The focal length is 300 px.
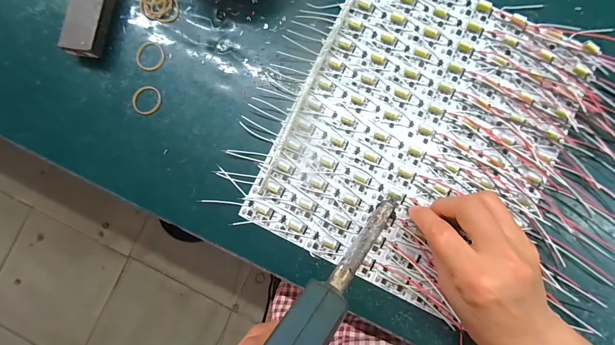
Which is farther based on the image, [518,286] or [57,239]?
[57,239]

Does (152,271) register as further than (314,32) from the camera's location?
Yes

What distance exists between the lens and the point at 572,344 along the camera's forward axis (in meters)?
0.212

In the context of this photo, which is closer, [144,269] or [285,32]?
[285,32]

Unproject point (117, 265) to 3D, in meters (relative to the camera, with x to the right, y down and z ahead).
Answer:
(-0.639, 0.315, 1.012)

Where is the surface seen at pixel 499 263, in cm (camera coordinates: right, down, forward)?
(12.5, 6.0, 19.6)

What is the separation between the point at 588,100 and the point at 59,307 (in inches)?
55.02

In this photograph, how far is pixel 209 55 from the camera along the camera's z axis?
30.7 centimetres

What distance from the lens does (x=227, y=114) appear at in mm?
298

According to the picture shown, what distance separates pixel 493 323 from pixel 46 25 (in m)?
0.487

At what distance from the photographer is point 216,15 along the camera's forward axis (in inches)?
12.20

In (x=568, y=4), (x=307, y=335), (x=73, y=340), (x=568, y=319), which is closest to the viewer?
(x=307, y=335)

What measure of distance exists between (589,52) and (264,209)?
339 mm

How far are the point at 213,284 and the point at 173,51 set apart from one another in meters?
0.901

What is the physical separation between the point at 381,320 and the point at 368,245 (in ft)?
0.370

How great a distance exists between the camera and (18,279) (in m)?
0.976

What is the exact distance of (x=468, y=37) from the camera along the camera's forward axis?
292 millimetres

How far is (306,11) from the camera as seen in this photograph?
0.304m

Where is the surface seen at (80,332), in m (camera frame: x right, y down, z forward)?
(-0.751, 0.529, 0.993)

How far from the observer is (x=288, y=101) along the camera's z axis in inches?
11.69

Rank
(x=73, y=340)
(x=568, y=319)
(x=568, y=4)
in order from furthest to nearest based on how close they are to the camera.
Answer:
(x=73, y=340), (x=568, y=4), (x=568, y=319)

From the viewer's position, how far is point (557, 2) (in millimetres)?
294

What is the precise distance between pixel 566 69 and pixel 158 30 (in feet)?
1.323
